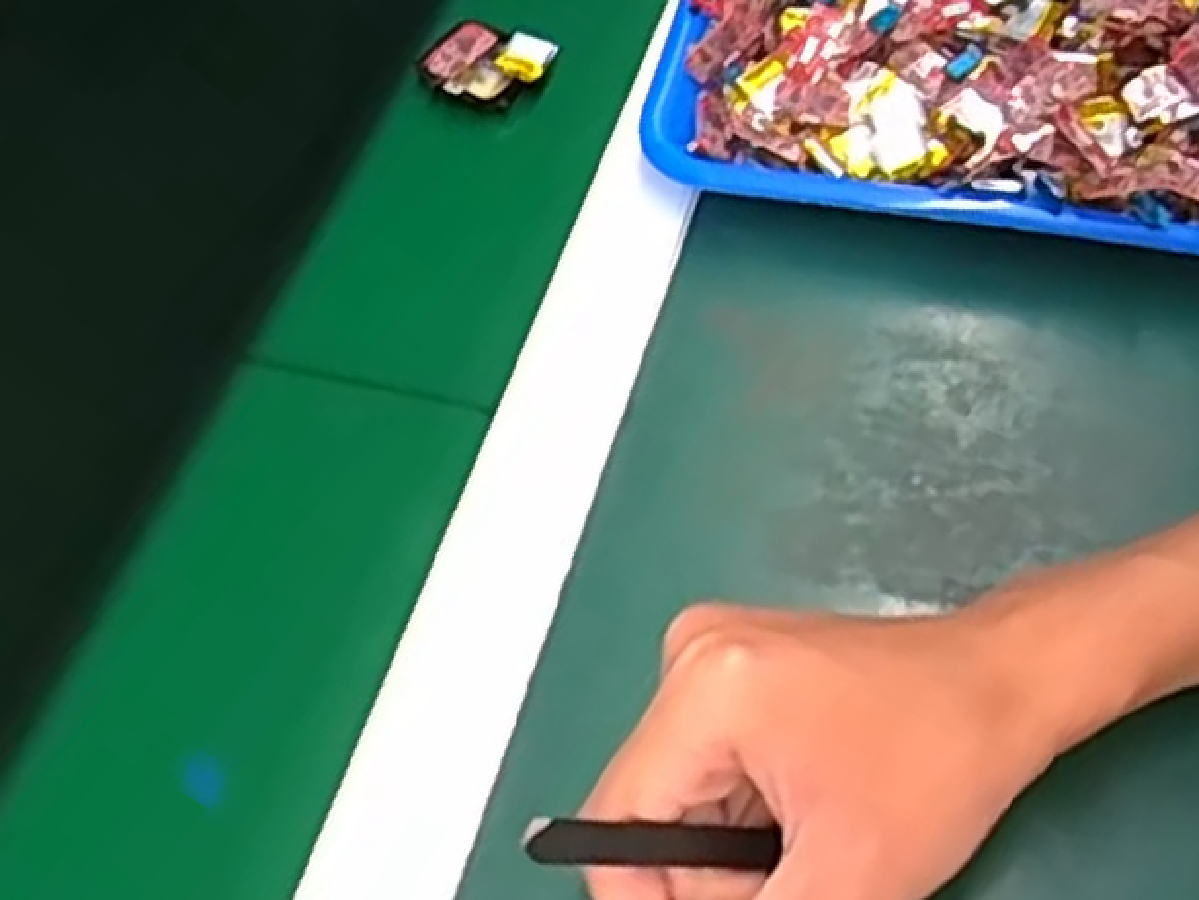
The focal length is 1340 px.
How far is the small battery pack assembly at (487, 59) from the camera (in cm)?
55.3
